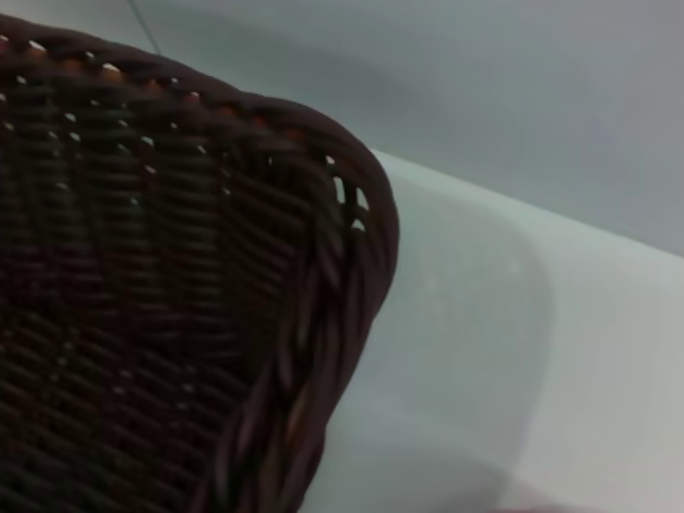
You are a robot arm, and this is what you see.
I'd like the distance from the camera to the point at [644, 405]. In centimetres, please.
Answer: The point at [644, 405] sits about 27.1 centimetres away.
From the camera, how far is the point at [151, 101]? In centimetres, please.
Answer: I'd estimate 22.7 centimetres.
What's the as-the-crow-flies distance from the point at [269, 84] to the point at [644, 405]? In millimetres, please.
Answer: roughly 152 millimetres
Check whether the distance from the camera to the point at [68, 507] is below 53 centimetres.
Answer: yes
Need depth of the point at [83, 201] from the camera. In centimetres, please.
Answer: Close to 26.5 centimetres.
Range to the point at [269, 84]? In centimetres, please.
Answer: 32.1 centimetres or so.
